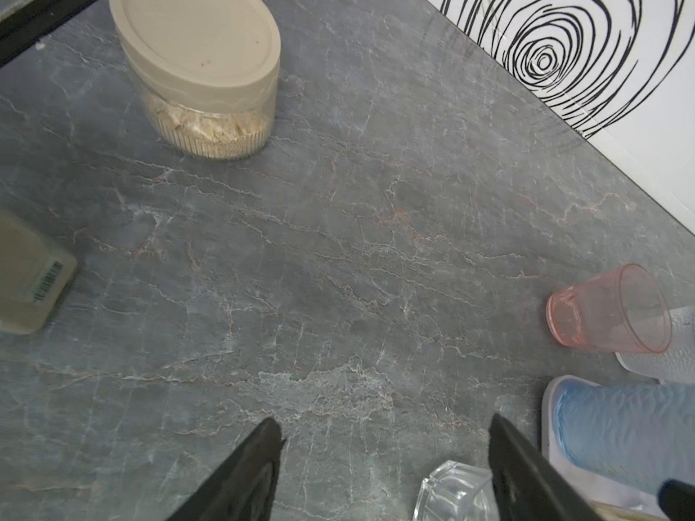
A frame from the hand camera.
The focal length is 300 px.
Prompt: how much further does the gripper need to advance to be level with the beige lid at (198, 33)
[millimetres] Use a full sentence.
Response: The gripper's remaining advance to be level with the beige lid at (198, 33) is 135 millimetres.

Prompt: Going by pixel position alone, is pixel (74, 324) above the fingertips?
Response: Yes.

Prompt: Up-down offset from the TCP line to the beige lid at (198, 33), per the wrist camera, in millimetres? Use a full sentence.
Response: From the hand camera's perspective, the beige lid at (198, 33) is offset from the gripper centerline by 116 millimetres up.

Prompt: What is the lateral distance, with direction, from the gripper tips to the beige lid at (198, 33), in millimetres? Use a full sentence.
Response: I need to move sideways to line up with the beige lid at (198, 33), and the move is 98 millimetres to the left.

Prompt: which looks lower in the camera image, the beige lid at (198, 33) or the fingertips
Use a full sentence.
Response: The fingertips are lower in the camera image.

